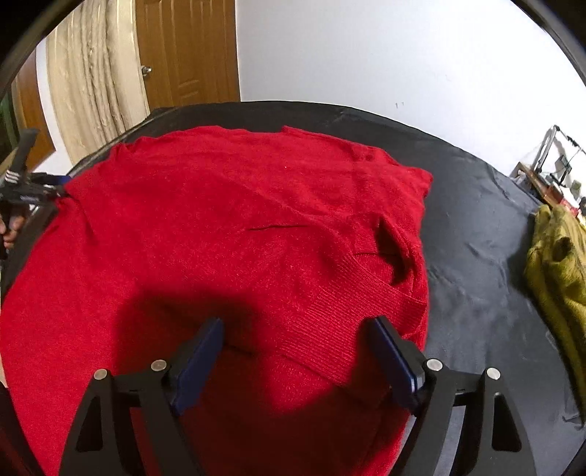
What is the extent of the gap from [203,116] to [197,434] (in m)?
0.53

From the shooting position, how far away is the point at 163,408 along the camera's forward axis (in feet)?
0.17

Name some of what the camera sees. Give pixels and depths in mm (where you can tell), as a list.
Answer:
- beige ribbed roll (95, 84)
- brown door (187, 55)
- cluttered shelf (549, 172)
- red knit sweater (227, 227): 152 mm
- black-covered table (476, 227): 177 mm
- olive-yellow garment (553, 256)

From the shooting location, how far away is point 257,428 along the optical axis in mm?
87

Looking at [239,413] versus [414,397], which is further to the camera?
[239,413]

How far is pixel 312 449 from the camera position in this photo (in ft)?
0.26

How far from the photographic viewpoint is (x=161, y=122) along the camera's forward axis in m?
0.42

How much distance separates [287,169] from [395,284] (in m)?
0.14

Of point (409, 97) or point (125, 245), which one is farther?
point (409, 97)

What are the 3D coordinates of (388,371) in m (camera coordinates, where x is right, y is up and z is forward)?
(0.041, -0.051, 0.087)

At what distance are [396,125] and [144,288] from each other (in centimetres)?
46.2

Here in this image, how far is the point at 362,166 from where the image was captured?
208mm

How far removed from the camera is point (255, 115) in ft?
1.19

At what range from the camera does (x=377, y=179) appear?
18.9cm

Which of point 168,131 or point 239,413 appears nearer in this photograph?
point 239,413

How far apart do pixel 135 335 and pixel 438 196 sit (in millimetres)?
298

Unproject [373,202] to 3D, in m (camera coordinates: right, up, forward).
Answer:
(0.062, 0.046, 0.172)

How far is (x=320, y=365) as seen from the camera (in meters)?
0.10
